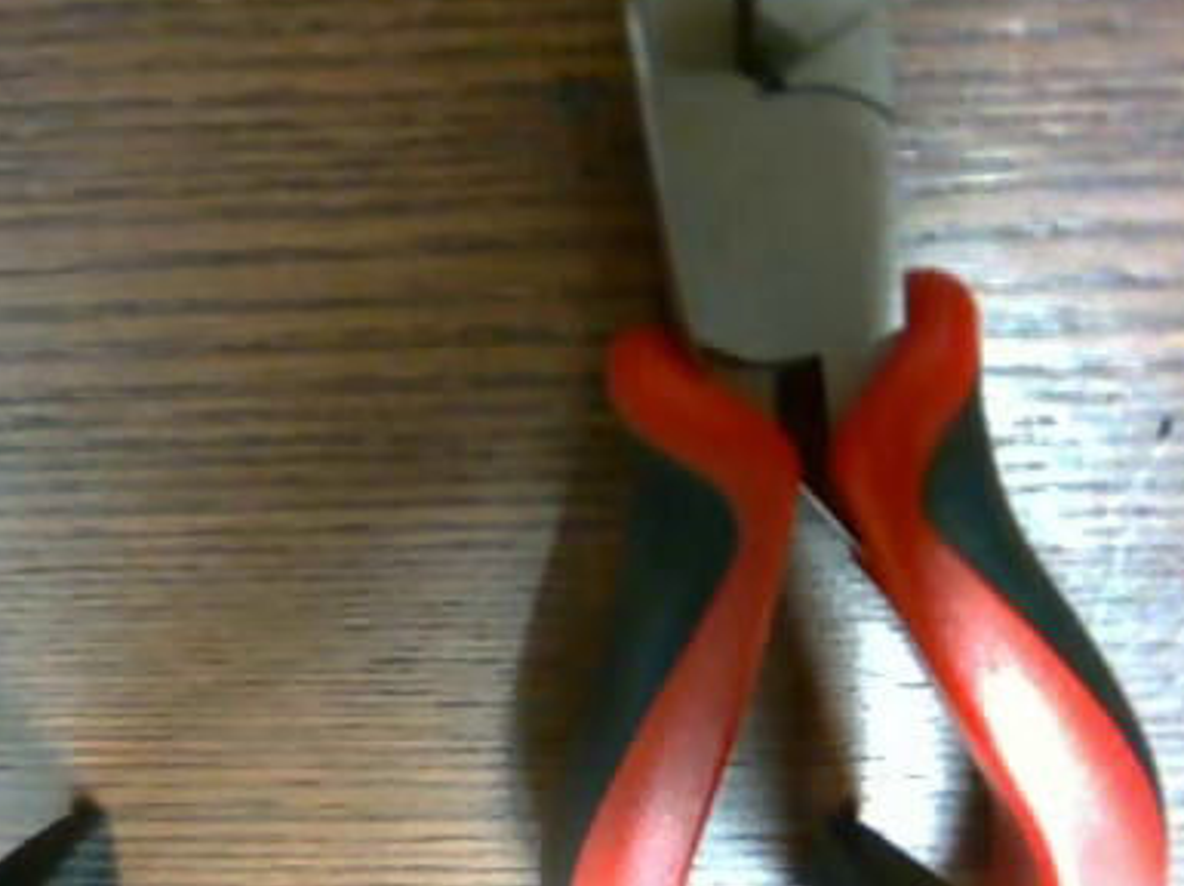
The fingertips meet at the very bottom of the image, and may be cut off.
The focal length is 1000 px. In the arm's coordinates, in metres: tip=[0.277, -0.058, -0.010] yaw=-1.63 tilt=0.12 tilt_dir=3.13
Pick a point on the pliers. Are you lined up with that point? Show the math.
Pliers: pixel (758, 26)
Where the gripper would land: (456, 849)
Error right in the picture ≈ 0.017 m
Error up in the picture ≈ 0.073 m
Picture right, in the arm's axes = (cos(yaw), sin(yaw)) = (cos(-1.63), sin(-1.63)) = (-0.059, -0.998)
Picture up, in the arm's axes = (-sin(yaw), cos(yaw)) = (0.998, -0.059)
Move = error right × picture right + error up × picture up = 0.017 × (-0.059, -0.998) + 0.073 × (0.998, -0.059) = (0.072, -0.021) m
Goal = tip + move = (0.277, -0.058) + (0.072, -0.021) = (0.349, -0.079) m
Distance to move = √(0.072² + (-0.021)²) = 0.075 m
Lined up (within 0.02 m)? 0.075 ≥ 0.02, so no
